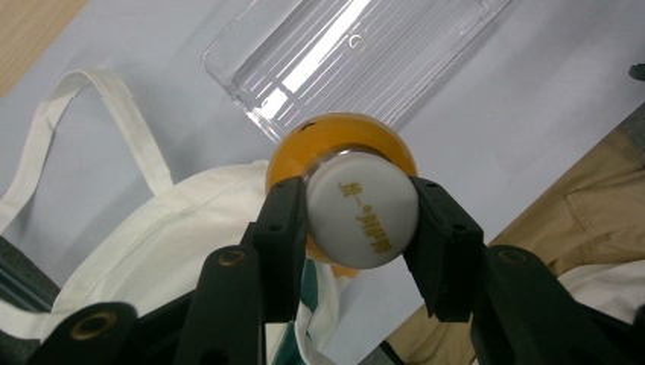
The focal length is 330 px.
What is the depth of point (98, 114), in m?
0.362
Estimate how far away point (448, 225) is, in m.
0.077
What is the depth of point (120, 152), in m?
0.366
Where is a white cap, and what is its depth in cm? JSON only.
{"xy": [361, 193], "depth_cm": 9.0}
